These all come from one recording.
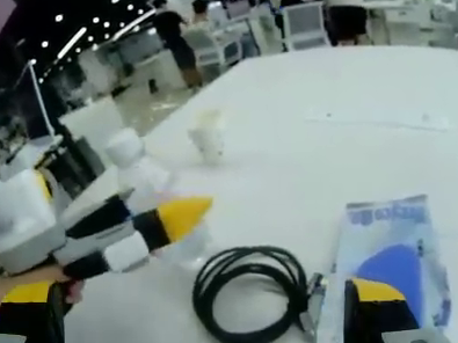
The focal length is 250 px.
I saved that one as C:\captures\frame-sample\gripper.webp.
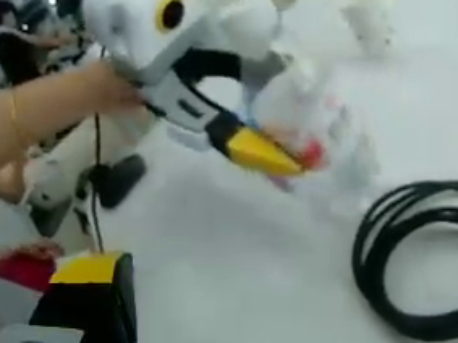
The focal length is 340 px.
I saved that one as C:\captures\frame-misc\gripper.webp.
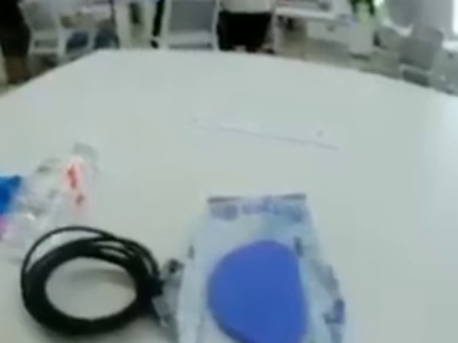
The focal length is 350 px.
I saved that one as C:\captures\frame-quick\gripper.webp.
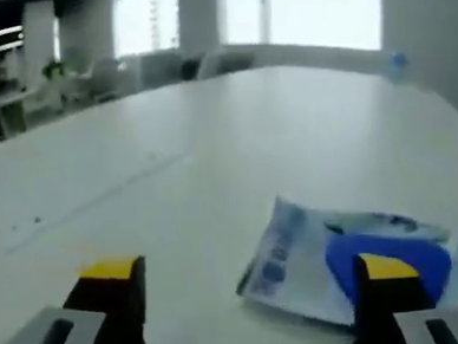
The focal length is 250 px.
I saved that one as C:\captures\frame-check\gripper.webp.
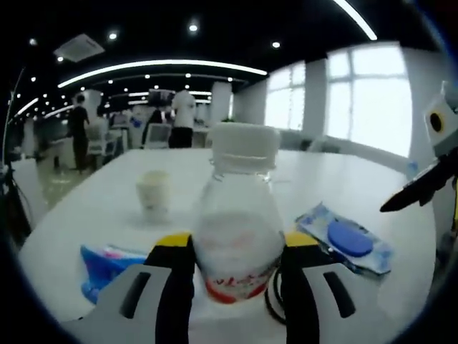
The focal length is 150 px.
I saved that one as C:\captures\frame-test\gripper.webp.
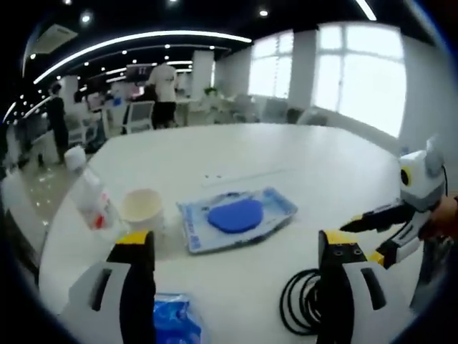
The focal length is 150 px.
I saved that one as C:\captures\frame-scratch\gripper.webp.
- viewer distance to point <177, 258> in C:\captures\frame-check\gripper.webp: 19 cm
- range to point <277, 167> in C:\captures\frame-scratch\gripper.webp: 48 cm
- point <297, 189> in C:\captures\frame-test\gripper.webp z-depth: 44 cm
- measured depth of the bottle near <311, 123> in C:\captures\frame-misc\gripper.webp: 20 cm
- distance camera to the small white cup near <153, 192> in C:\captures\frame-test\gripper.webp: 22 cm
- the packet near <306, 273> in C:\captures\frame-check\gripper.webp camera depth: 16 cm
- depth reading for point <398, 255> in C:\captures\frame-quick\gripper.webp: 32 cm
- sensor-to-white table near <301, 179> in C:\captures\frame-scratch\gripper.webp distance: 43 cm
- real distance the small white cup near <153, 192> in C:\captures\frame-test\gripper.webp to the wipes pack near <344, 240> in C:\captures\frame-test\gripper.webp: 34 cm
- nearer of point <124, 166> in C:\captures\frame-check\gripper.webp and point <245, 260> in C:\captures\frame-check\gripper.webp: Point <245, 260> in C:\captures\frame-check\gripper.webp
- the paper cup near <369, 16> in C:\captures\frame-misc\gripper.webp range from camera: 32 cm
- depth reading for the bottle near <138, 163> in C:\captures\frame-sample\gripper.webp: 21 cm
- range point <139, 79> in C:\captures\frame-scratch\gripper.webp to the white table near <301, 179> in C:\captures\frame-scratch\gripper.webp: 321 cm
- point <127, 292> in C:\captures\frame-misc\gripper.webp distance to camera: 11 cm
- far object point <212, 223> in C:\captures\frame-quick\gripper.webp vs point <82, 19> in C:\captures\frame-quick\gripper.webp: Point <82, 19> in C:\captures\frame-quick\gripper.webp
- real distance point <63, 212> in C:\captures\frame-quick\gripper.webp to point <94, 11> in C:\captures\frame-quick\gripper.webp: 347 cm
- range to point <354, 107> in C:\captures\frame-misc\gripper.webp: 33 cm
